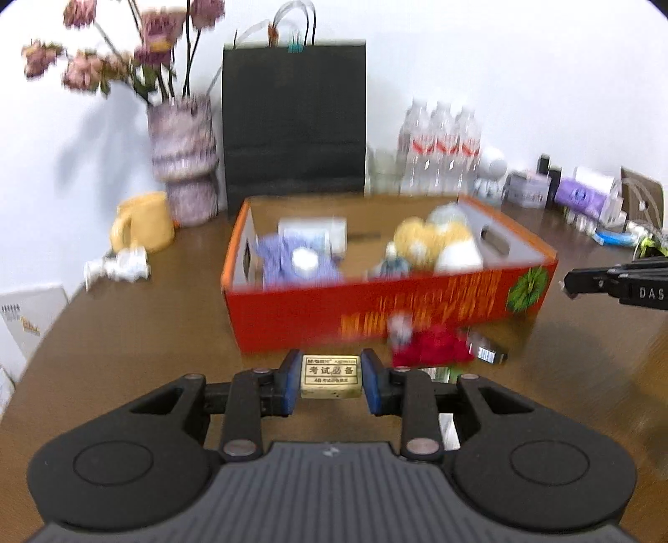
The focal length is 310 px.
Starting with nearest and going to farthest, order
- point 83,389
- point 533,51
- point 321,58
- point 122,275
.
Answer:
point 83,389, point 122,275, point 321,58, point 533,51

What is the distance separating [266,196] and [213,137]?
0.16 metres

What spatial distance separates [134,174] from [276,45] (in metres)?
0.42

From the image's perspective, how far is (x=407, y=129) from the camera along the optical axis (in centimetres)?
60.7

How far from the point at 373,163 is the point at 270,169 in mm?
234

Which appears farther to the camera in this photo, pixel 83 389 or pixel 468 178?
pixel 468 178

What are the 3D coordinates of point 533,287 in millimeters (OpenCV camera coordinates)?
(211, 8, 278)

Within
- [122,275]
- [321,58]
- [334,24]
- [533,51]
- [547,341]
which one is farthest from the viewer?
[533,51]

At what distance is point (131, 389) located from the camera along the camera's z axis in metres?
0.22

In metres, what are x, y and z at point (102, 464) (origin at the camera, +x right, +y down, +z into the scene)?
(-0.048, 0.038, 0.043)

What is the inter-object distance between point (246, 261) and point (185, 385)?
259 millimetres

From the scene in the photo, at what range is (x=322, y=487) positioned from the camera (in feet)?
0.16

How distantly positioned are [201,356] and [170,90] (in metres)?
0.45

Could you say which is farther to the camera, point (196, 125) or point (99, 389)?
point (196, 125)

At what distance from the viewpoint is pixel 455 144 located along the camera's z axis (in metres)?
0.61

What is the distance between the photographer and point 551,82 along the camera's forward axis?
1.938ft

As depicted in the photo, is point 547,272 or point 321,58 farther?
point 321,58

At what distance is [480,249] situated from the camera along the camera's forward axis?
0.41 m

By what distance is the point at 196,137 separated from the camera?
1.546ft

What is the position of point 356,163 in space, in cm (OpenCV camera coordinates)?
(4.4, -21.4, 54.4)

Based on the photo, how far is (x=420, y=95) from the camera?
59.7 centimetres

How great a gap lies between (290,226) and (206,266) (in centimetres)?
13.4

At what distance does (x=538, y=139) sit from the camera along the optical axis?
26.90 inches
